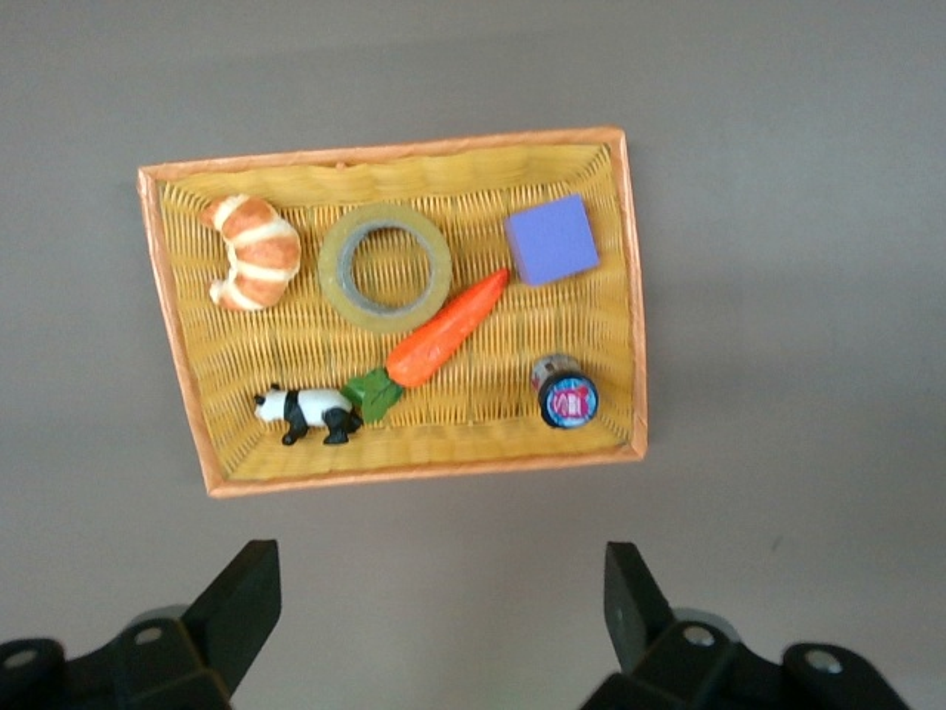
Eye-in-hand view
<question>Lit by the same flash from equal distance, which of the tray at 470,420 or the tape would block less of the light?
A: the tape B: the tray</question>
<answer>A</answer>
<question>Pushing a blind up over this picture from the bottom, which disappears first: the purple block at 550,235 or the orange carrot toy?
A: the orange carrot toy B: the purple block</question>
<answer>A</answer>
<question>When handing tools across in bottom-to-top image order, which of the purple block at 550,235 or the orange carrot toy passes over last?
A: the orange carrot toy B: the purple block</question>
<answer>B</answer>
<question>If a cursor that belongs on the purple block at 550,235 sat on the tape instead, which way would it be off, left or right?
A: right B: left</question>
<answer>B</answer>
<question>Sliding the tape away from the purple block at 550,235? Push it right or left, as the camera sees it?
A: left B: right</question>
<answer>A</answer>
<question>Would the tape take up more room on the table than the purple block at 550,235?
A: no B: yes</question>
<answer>B</answer>
